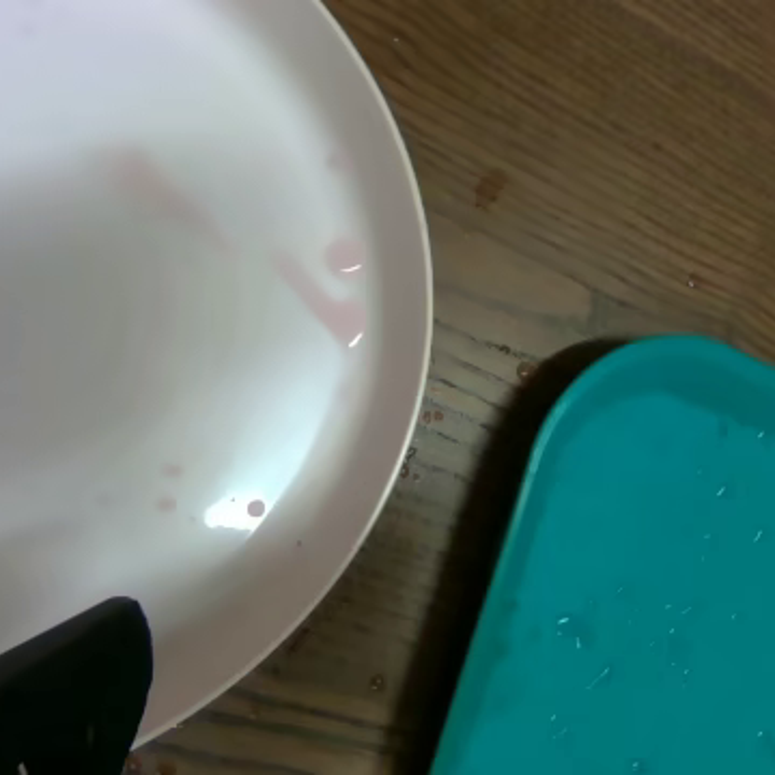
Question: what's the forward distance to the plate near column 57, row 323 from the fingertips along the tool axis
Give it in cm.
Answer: approximately 7.3 centimetres

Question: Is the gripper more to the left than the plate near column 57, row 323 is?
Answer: no

